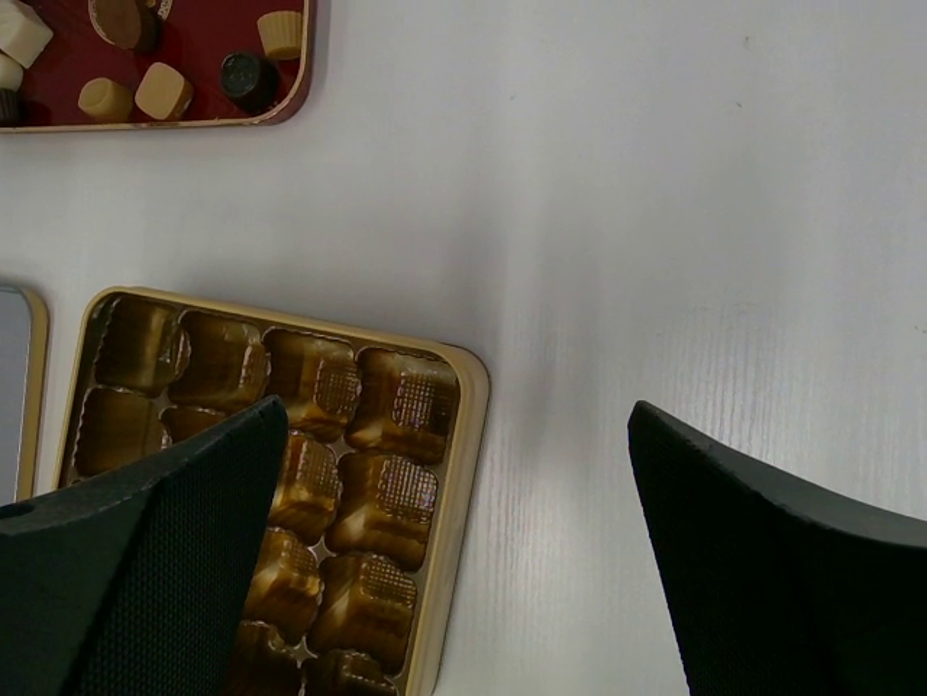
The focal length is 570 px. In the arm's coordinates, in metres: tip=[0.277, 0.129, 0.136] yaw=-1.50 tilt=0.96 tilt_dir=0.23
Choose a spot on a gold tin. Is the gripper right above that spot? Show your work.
Gold tin: at (384, 406)
Where the gripper would land: (518, 402)
Gap right in the picture ≈ -0.058 m
Gap up in the picture ≈ -0.002 m
Picture right, in the arm's axes = (cos(yaw), sin(yaw)) = (cos(-1.50), sin(-1.50)) = (0.071, -0.997)
Picture up, in the arm's axes = (-sin(yaw), cos(yaw)) = (0.997, 0.071)
Move = gap right × picture right + gap up × picture up = -0.058 × (0.071, -0.997) + (-0.002) × (0.997, 0.071) = (-0.006, 0.058) m
New position = tip + move = (0.277, 0.129) + (-0.006, 0.058) = (0.271, 0.187) m
Length of the move = √((-0.006)² + 0.058²) = 0.058 m
Lined up (within 0.02 m)? 0.058 ≥ 0.02, so no
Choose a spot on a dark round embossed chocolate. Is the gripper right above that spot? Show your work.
Dark round embossed chocolate: at (249, 79)
Where the gripper would land: (518, 402)
Gap right in the picture ≈ -0.130 m
Gap up in the picture ≈ 0.161 m
Picture right, in the arm's axes = (cos(yaw), sin(yaw)) = (cos(-1.50), sin(-1.50)) = (0.071, -0.997)
Picture up, in the arm's axes = (-sin(yaw), cos(yaw)) = (0.997, 0.071)
Move = gap right × picture right + gap up × picture up = -0.130 × (0.071, -0.997) + 0.161 × (0.997, 0.071) = (0.151, 0.141) m
New position = tip + move = (0.277, 0.129) + (0.151, 0.141) = (0.428, 0.270) m
Length of the move = √(0.151² + 0.141²) = 0.207 m
Lined up (within 0.02 m)? 0.207 ≥ 0.02, so no
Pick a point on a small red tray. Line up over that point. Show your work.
Small red tray: at (200, 29)
Where the gripper would land: (518, 402)
Gap right in the picture ≈ -0.169 m
Gap up in the picture ≈ 0.198 m
Picture right, in the arm's axes = (cos(yaw), sin(yaw)) = (cos(-1.50), sin(-1.50)) = (0.071, -0.997)
Picture up, in the arm's axes = (-sin(yaw), cos(yaw)) = (0.997, 0.071)
Move = gap right × picture right + gap up × picture up = -0.169 × (0.071, -0.997) + 0.198 × (0.997, 0.071) = (0.185, 0.183) m
New position = tip + move = (0.277, 0.129) + (0.185, 0.183) = (0.462, 0.312) m
Length of the move = √(0.185² + 0.183²) = 0.260 m
Lined up already (within 0.02 m)? 0.260 ≥ 0.02, so no
